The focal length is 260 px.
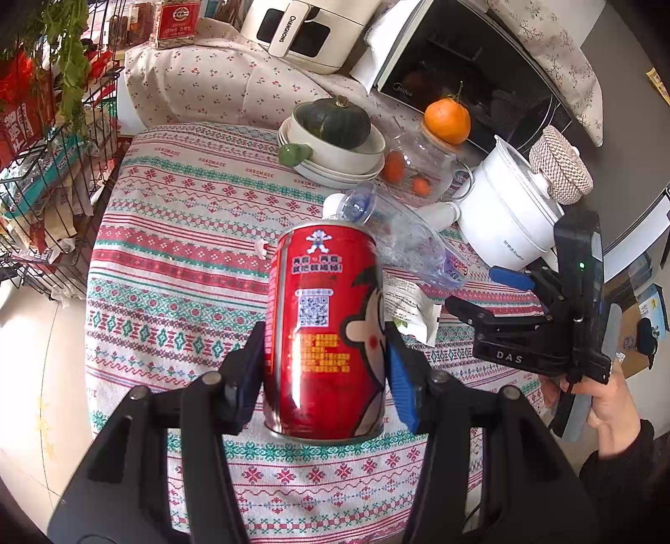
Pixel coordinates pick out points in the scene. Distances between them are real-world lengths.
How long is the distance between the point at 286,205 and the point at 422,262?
0.18 m

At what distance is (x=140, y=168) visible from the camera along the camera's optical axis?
0.850 ft

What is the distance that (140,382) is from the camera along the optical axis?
0.16 metres

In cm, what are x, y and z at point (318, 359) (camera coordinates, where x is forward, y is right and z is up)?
(8.5, -0.2, -3.3)

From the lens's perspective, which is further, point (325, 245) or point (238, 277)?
point (238, 277)

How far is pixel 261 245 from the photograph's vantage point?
27.9 centimetres

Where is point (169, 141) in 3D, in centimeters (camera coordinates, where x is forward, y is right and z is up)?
(30.0, -22.9, 18.1)

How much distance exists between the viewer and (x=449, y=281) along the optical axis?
0.31 meters

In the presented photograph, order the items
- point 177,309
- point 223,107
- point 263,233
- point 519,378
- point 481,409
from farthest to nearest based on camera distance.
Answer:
point 223,107, point 519,378, point 263,233, point 177,309, point 481,409

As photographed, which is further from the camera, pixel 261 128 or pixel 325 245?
pixel 261 128

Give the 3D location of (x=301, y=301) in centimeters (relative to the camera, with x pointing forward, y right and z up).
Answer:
(9.2, -0.8, -1.4)

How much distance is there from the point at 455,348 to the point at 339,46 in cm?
56.5

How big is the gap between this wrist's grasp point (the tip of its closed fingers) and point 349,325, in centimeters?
4.4

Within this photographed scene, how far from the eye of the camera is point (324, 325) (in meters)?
0.09

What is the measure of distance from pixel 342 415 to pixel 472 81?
0.53m

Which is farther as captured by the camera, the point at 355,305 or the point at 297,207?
the point at 297,207

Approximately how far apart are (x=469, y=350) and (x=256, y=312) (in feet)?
0.98

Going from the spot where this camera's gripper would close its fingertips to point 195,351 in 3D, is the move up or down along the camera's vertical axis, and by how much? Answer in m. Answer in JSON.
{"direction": "down", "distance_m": 0.042}

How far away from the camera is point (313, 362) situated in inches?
3.33

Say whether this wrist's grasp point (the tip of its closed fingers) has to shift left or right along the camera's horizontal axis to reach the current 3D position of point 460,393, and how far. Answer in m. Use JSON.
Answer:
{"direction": "right", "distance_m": 0.043}

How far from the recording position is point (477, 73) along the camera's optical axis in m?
0.31

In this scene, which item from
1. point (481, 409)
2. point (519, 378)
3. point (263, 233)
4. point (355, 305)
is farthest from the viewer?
point (519, 378)

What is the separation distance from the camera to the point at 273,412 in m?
0.08

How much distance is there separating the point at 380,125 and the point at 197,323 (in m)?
0.41

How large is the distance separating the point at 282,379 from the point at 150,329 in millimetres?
174

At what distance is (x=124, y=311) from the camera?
181 mm

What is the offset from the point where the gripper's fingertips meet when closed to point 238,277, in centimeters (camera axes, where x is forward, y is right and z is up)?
(12.1, -8.6, 2.1)
